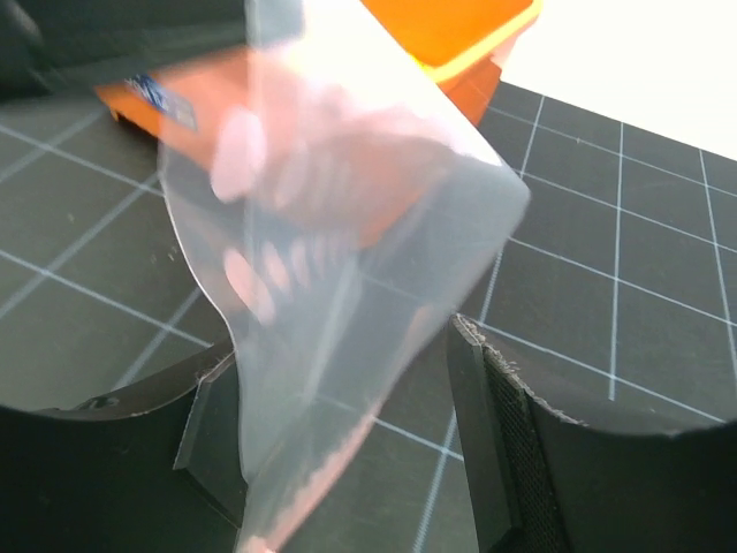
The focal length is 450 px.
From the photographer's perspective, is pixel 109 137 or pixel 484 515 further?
pixel 109 137

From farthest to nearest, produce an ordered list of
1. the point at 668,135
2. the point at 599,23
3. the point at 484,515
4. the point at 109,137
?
the point at 668,135, the point at 599,23, the point at 109,137, the point at 484,515

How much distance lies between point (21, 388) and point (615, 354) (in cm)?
42.4

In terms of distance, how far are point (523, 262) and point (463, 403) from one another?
0.309 meters

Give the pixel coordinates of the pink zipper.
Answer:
(319,486)

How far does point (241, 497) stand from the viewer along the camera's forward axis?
0.107 meters

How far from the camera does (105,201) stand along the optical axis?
1.242ft

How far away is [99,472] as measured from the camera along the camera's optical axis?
5.4cm

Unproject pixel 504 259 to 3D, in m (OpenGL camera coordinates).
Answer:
(0.122, 0.015, -0.409)

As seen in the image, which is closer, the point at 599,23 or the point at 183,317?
the point at 183,317

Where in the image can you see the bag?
(334, 254)

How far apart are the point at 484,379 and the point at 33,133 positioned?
487 millimetres

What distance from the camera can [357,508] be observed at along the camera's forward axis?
10.43 inches

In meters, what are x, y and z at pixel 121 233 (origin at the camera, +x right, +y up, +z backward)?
(-0.201, 0.034, -0.361)

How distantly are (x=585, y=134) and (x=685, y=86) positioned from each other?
139 millimetres

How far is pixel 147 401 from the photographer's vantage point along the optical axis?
76mm

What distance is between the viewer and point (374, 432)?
0.966 ft

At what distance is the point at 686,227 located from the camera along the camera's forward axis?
0.479 m

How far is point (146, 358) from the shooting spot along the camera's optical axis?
30.1cm
